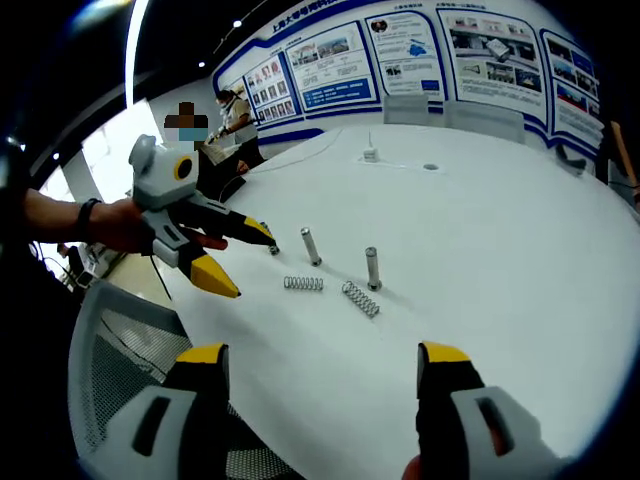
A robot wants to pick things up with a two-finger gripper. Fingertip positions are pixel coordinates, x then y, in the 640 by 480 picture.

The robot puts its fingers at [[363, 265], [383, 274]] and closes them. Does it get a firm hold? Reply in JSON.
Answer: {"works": true}

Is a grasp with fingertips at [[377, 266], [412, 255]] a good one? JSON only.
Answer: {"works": false, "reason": "finger_hits_object"}

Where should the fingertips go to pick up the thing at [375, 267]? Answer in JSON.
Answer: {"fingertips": [[357, 280], [385, 262]]}

